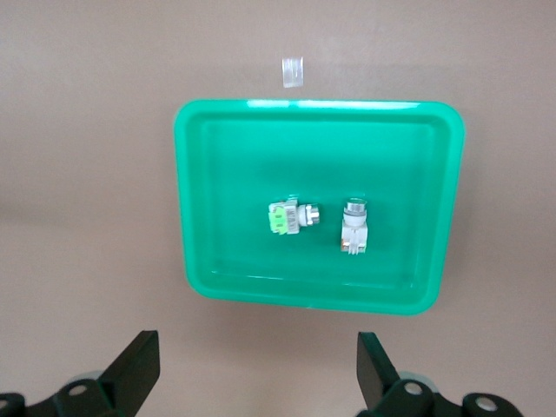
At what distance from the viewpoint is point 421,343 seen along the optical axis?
19.38 inches

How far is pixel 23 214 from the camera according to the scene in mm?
522

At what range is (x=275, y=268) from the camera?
485mm

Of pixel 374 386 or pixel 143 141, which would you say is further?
pixel 143 141

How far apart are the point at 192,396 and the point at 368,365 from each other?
0.575 metres

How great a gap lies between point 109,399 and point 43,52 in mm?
492

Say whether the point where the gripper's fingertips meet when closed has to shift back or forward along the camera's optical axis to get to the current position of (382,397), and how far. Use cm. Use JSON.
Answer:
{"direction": "back", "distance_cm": 5.2}

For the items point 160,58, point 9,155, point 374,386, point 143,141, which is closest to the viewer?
point 374,386

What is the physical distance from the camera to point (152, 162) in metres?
0.462

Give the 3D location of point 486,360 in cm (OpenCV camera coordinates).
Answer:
(29.9, 21.7, 48.6)

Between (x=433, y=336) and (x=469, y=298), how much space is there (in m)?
0.078

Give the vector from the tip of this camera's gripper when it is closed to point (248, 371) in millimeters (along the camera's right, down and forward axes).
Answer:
(-44, 203, 395)

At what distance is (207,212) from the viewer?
467mm

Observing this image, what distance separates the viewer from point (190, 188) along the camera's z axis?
43.2cm

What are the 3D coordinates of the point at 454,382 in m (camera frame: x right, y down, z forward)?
(0.264, 0.259, 0.506)

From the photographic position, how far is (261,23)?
38.5cm

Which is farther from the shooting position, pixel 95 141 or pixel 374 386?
pixel 95 141

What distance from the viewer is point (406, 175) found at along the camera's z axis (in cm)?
41.5

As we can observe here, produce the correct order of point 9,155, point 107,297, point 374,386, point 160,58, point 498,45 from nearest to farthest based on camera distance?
1. point 374,386
2. point 498,45
3. point 160,58
4. point 9,155
5. point 107,297

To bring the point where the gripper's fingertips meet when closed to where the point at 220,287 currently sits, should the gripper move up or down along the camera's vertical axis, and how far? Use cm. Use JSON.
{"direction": "down", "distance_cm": 4.6}

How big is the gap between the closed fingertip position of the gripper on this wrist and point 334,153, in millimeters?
299

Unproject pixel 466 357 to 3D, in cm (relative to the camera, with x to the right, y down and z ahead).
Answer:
(27.2, 21.3, 48.9)

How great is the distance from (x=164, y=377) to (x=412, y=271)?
45.9 centimetres

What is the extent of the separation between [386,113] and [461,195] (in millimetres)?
143

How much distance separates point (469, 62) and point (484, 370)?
42.7cm

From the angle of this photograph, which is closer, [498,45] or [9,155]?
[498,45]

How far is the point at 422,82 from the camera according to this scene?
1.246ft
